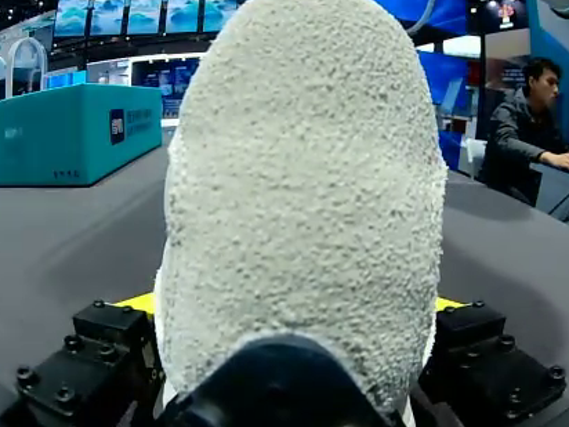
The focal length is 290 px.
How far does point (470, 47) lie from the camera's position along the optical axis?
3.250 m

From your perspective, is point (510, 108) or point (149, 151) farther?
point (510, 108)

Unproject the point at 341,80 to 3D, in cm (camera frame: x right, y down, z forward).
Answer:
(1.1, -2.5, 5.1)

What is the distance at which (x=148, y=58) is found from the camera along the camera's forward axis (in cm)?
426.3

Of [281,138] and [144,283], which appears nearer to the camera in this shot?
[281,138]

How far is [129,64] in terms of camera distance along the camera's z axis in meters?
4.235

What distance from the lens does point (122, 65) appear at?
4219 millimetres

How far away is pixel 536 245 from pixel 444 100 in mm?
2583

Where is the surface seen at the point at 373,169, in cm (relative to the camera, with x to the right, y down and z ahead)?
(1.6, -0.8, 5.2)

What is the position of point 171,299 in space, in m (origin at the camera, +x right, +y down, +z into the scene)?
(-0.024, 0.018, 0.057)

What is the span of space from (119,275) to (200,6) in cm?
554.4

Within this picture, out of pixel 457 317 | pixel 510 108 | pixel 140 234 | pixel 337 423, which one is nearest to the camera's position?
pixel 337 423

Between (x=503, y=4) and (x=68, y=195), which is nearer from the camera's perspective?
(x=68, y=195)

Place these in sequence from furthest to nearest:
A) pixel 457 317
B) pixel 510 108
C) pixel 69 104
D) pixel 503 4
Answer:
pixel 503 4
pixel 510 108
pixel 69 104
pixel 457 317

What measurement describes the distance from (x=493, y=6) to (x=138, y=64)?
6.028m

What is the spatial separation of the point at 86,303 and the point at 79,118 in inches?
11.13

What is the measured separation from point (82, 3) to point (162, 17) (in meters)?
1.857

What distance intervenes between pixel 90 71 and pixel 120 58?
70.2 centimetres

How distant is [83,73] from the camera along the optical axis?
160.58 inches

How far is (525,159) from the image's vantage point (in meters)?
0.885

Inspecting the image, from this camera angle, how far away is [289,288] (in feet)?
0.168

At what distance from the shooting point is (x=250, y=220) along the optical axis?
5.2 centimetres

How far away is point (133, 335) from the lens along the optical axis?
67 millimetres
